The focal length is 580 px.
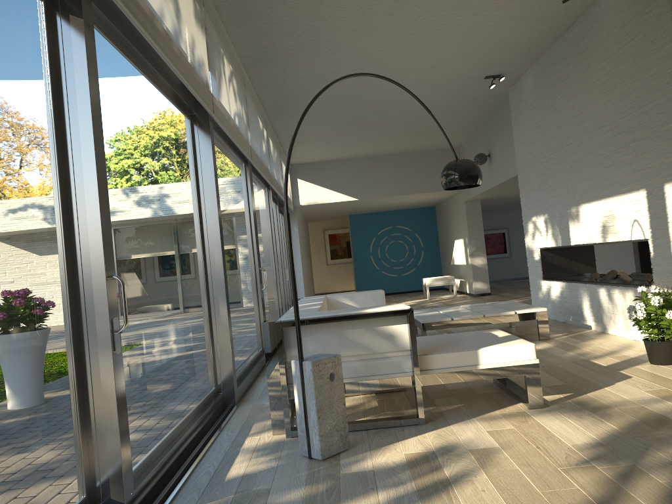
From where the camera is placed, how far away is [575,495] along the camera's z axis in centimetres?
213

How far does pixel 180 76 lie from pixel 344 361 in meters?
1.87

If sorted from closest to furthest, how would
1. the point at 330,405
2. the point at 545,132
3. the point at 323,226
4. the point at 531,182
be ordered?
the point at 330,405 → the point at 545,132 → the point at 531,182 → the point at 323,226

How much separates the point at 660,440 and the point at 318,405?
1.55m

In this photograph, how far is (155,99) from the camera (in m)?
3.33

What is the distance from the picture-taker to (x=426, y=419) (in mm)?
3320

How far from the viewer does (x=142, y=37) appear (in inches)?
119

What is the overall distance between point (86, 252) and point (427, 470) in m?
1.68

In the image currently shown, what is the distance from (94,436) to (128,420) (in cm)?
14

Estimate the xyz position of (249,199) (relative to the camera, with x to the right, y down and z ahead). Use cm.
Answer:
(-90, -46, 599)

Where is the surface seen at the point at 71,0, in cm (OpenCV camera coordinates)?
(-105, -96, 230)

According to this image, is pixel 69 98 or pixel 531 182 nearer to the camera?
pixel 69 98

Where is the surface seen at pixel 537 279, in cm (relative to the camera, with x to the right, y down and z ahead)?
(260, 46, 751)

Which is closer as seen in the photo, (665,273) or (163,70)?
(163,70)

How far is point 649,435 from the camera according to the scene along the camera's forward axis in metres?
2.68

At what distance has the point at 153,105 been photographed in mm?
3277

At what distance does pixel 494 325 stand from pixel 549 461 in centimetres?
468

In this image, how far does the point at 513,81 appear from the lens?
7515 mm

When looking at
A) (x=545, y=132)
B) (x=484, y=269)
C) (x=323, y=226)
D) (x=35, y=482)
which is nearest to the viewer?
(x=35, y=482)

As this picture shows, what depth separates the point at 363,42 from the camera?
5654 mm

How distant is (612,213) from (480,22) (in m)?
2.15

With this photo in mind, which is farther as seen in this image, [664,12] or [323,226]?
[323,226]

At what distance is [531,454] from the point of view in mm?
2590
